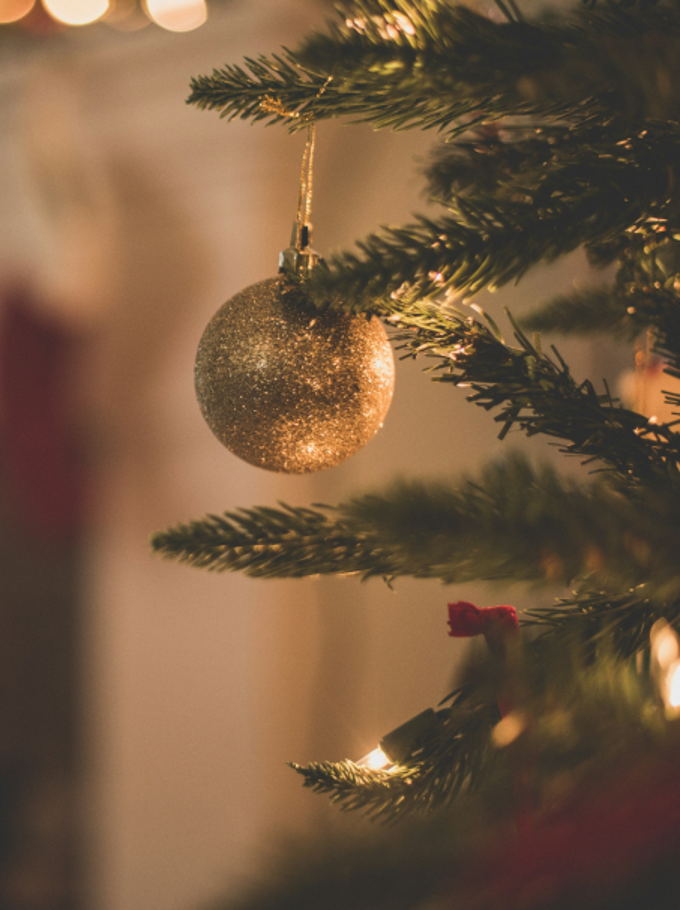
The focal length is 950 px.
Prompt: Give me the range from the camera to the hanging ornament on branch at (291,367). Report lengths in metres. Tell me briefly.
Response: Depth: 0.273m.

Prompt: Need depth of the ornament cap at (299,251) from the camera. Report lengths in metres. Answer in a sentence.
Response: I'd estimate 0.293m.

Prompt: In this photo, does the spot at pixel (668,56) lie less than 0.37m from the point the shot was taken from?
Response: Yes

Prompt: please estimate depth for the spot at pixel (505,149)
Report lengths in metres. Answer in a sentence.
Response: The depth is 0.300m.

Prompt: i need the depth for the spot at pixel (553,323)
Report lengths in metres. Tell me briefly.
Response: Depth: 0.335m.

